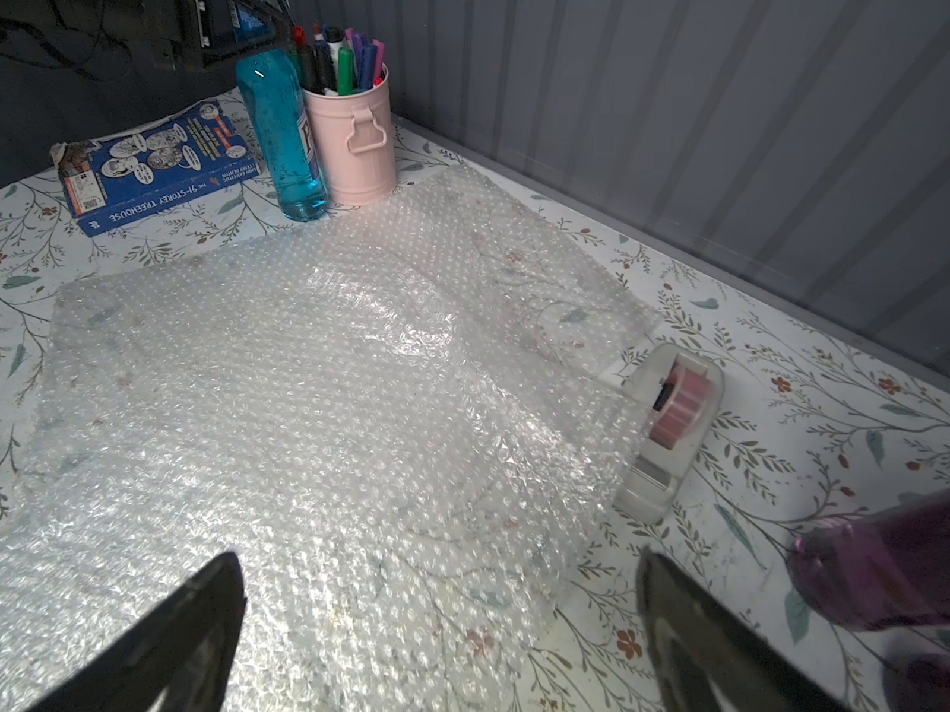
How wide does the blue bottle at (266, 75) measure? 4.9 centimetres
